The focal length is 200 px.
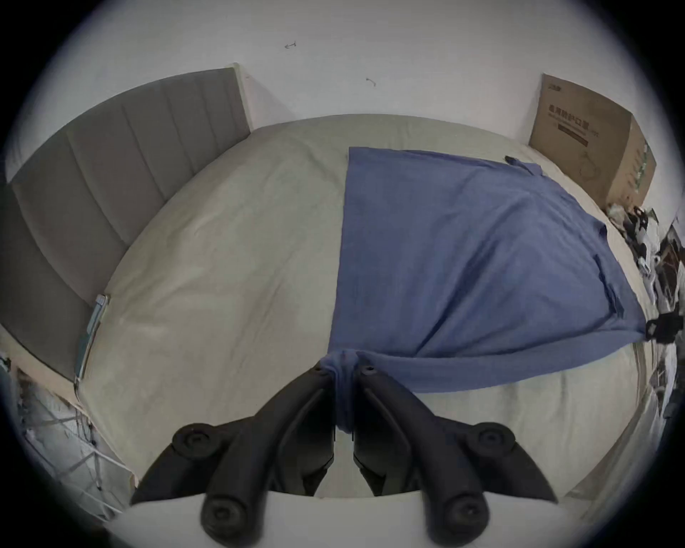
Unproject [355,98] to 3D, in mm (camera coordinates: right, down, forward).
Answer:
(54, -783, 673)

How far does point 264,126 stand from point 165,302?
38.00 inches

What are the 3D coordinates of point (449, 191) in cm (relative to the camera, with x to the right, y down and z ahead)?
(15.9, -12.4, 25.9)

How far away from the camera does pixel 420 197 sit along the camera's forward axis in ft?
0.819

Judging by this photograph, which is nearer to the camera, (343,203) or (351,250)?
(351,250)

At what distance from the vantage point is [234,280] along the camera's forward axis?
189 millimetres

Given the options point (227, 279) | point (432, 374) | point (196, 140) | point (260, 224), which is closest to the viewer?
point (432, 374)

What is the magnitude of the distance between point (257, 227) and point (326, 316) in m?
0.155

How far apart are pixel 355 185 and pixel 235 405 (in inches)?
11.64

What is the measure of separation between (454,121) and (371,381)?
1.121m

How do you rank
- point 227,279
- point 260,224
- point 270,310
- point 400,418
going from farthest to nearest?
point 260,224 → point 227,279 → point 270,310 → point 400,418

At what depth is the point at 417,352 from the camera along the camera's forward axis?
0.135 meters

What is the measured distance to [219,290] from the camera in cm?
18.3

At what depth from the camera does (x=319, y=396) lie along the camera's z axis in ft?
0.240

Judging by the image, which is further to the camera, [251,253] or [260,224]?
[260,224]

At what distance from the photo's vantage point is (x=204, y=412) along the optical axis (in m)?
0.111

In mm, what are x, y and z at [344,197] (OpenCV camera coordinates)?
(2, -106, 262)

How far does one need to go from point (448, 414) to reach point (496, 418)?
4.6 cm

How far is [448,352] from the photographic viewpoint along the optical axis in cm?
13.3

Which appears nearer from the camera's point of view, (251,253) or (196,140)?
(251,253)

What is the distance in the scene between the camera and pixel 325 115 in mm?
747

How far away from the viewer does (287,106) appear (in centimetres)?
70.3

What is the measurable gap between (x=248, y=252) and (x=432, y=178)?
291 millimetres
